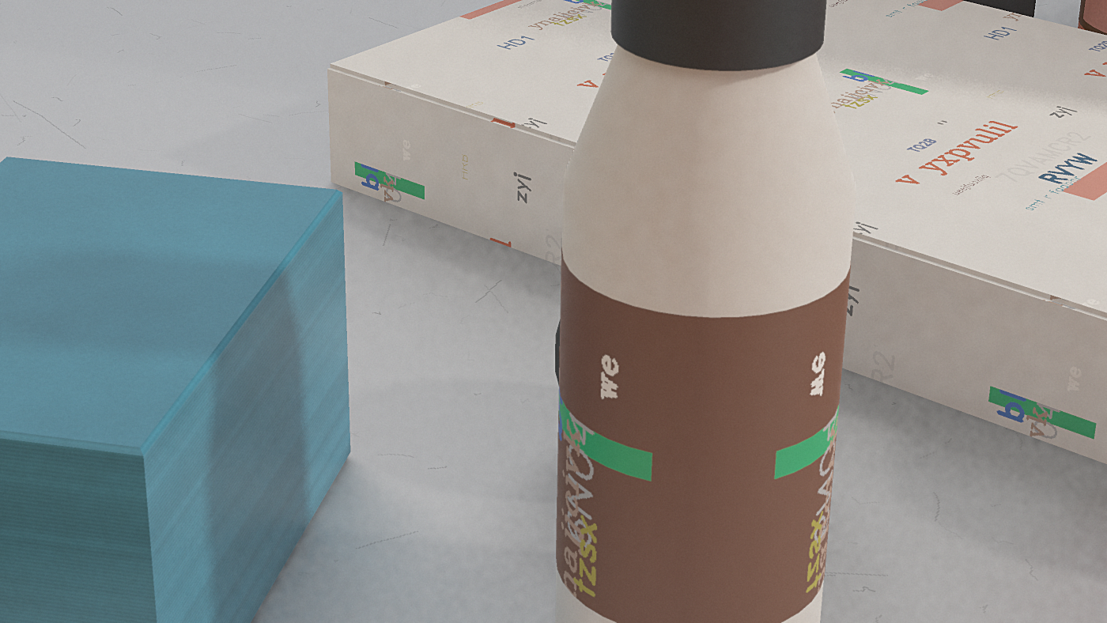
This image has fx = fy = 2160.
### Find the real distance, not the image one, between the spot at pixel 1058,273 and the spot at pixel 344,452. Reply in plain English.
approx 0.138 metres

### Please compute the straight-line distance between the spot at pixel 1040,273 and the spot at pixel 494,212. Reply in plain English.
It comes to 0.131 metres.

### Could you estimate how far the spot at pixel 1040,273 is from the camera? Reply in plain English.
The camera is 0.407 metres from the spot at pixel 1040,273.

